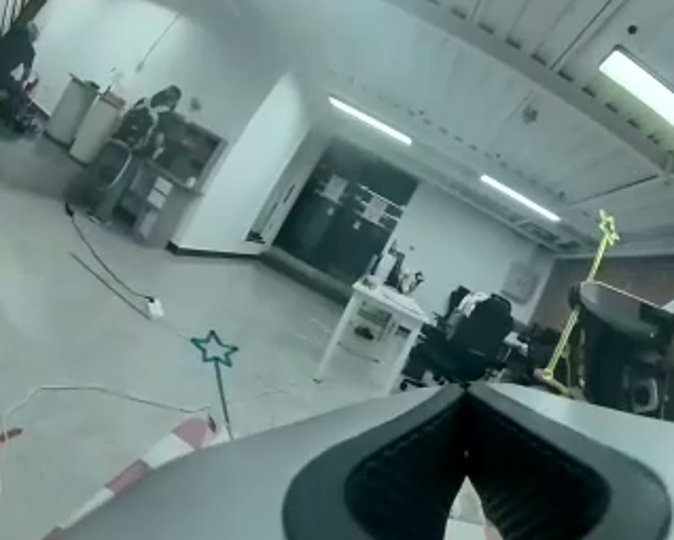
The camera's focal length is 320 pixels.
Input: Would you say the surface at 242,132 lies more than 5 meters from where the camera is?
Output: No.
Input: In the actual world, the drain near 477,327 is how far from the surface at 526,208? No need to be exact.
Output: I'd need a view that shows the drain, and this one doesn't.
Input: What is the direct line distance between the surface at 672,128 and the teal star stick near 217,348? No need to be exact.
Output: From the surface at 672,128 to the teal star stick near 217,348 it is 3.7 meters.
